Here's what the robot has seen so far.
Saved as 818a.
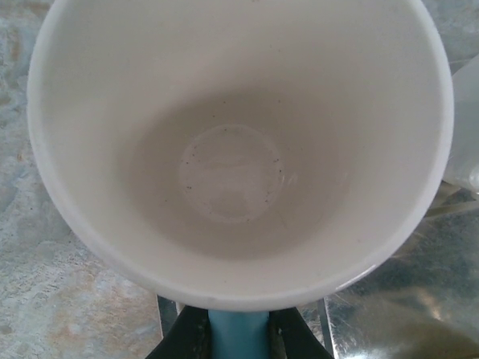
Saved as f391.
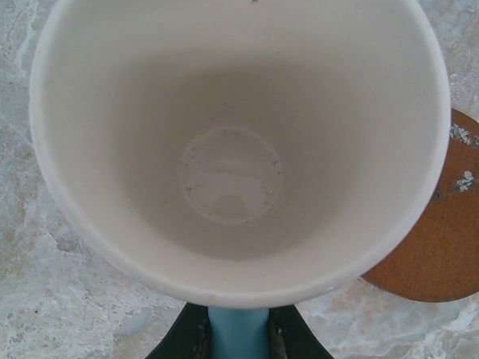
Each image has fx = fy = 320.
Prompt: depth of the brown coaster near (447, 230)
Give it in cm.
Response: 16.8

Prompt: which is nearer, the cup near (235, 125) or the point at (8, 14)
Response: cup near (235, 125)

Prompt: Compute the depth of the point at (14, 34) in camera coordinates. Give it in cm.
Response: 18.9

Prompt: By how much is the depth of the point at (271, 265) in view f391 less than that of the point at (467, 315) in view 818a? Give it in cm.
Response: 11.2

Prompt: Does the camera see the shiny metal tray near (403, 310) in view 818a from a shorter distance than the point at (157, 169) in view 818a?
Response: No

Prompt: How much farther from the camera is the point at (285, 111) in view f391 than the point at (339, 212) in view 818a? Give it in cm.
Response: 4.6

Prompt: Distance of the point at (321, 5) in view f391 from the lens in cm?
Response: 8.1

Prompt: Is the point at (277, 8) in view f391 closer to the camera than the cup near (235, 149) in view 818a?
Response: Yes

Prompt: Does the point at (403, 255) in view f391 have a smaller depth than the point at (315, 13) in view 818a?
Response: No

